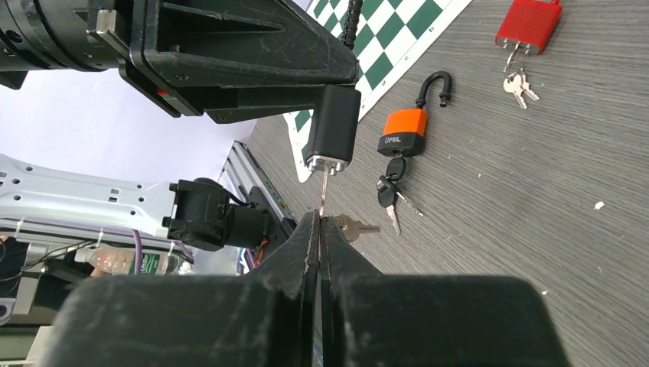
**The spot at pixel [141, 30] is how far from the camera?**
around 12.2 centimeters

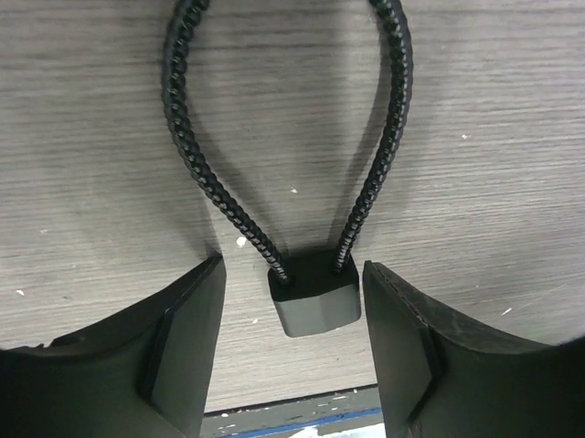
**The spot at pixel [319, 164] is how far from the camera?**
around 12.2 centimeters

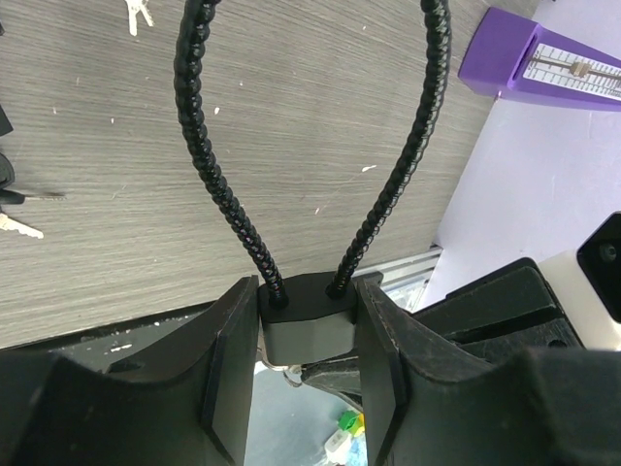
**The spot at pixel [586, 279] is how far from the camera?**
around 20.6 centimeters

